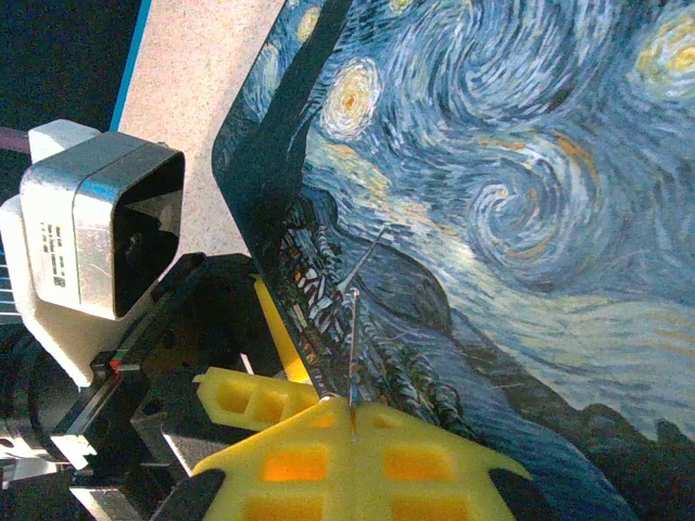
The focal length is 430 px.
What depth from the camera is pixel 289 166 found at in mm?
134

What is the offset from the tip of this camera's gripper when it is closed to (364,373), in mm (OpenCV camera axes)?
(2, -8, 9)

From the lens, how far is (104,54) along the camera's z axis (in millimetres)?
568

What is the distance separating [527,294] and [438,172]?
0.034 m

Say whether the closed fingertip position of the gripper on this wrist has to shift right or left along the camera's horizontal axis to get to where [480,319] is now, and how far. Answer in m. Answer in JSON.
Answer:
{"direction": "right", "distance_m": 0.024}

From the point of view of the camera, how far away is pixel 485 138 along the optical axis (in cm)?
8.8

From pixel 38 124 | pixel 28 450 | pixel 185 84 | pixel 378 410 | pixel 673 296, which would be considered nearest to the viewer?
pixel 673 296

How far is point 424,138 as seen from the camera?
9.9 cm

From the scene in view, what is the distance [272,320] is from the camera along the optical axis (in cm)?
17.4

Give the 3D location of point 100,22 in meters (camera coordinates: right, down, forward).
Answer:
(-0.326, -0.319, 0.552)

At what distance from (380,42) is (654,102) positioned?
0.228 ft

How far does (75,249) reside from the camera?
10.8 centimetres

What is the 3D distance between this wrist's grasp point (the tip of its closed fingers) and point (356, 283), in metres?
0.033

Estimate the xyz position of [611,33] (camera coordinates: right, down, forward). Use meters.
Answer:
(0.046, -0.041, 0.074)

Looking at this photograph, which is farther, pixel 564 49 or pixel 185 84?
pixel 185 84

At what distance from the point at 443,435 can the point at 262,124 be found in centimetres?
12.0

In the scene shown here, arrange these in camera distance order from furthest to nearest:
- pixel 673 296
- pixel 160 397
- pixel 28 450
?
pixel 28 450
pixel 160 397
pixel 673 296

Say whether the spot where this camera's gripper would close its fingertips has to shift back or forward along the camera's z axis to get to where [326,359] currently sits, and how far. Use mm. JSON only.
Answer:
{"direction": "forward", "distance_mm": 20}

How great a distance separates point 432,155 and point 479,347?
0.143 ft

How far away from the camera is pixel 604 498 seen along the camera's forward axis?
0.216 ft

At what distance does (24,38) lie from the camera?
51.2 cm

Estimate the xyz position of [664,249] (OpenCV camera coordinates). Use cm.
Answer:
(4.8, -0.2, 6.4)

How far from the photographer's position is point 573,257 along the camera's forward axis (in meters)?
0.073

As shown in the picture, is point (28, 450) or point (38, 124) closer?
point (28, 450)

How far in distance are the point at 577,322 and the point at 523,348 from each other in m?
0.010

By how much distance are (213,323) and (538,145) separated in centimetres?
13.7

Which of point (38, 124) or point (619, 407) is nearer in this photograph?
point (619, 407)
